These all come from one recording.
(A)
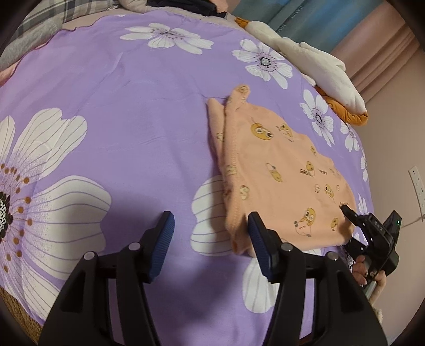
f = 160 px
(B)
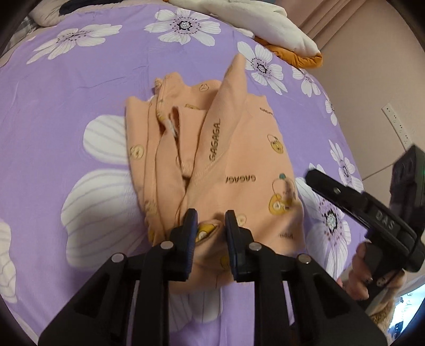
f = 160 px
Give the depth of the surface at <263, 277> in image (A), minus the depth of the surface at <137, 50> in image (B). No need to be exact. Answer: -4 inches
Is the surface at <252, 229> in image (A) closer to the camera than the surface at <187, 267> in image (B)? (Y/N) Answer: N
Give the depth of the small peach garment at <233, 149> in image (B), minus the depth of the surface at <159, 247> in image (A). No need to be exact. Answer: 3 inches
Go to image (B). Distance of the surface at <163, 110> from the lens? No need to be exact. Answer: 6 inches
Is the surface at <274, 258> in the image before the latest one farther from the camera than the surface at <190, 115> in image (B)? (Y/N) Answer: N
